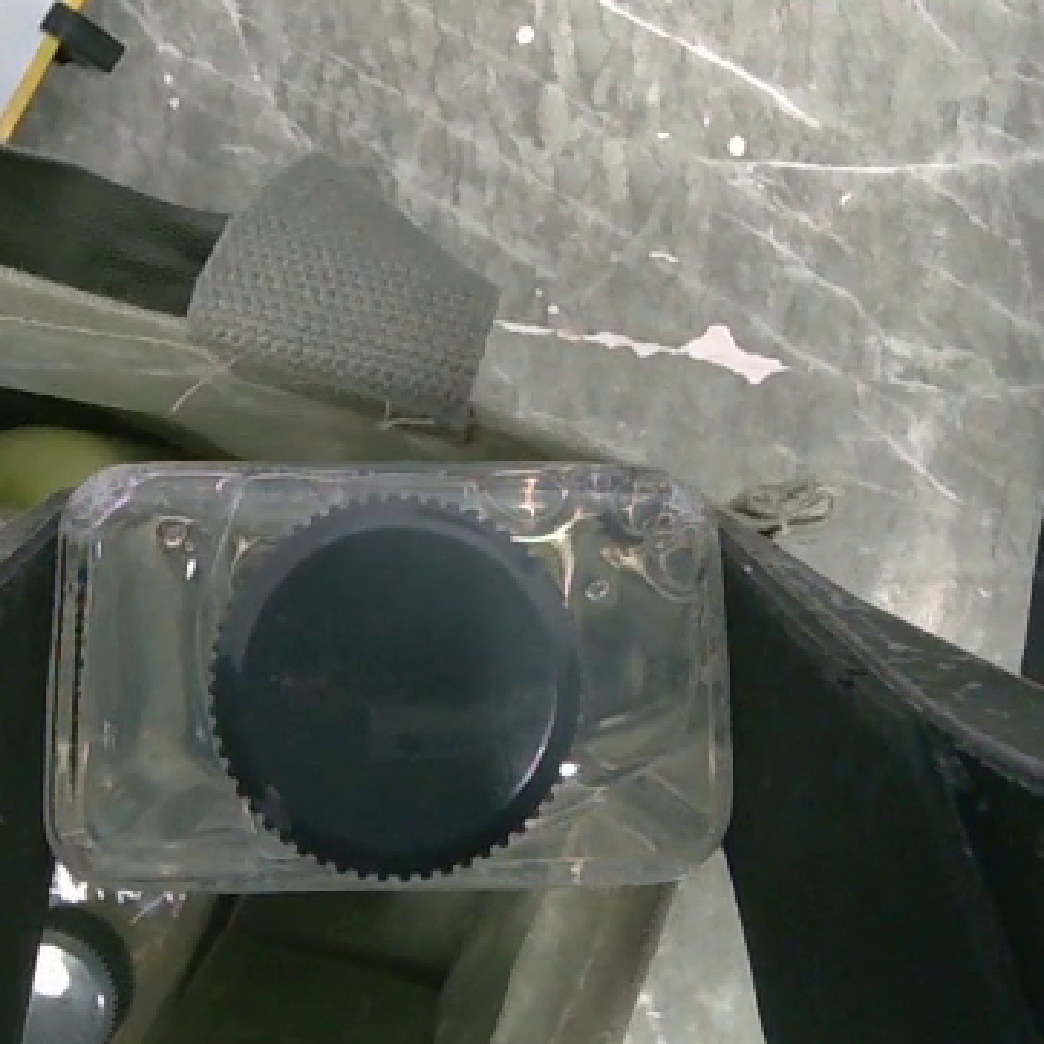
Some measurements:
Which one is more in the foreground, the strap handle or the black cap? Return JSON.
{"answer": "black cap"}

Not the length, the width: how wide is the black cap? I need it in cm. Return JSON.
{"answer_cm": 3.3}

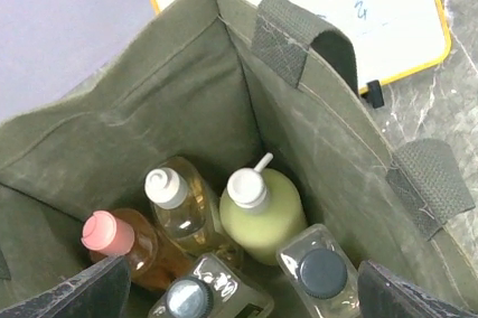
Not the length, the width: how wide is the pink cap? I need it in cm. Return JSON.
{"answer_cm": 4.1}

